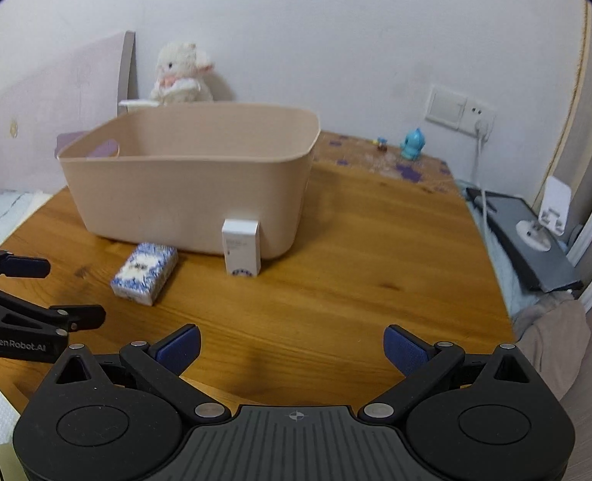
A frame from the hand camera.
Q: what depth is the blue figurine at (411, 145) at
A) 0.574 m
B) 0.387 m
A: A) 0.574 m
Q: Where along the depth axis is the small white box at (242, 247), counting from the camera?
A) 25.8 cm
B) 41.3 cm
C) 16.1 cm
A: A) 25.8 cm
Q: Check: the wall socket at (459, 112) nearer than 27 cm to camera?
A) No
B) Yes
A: A) No
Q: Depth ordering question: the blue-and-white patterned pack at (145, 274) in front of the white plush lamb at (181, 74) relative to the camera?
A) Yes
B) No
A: A) Yes
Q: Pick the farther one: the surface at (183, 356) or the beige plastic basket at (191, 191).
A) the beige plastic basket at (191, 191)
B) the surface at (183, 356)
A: A) the beige plastic basket at (191, 191)
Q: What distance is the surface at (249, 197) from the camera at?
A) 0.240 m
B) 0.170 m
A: A) 0.240 m
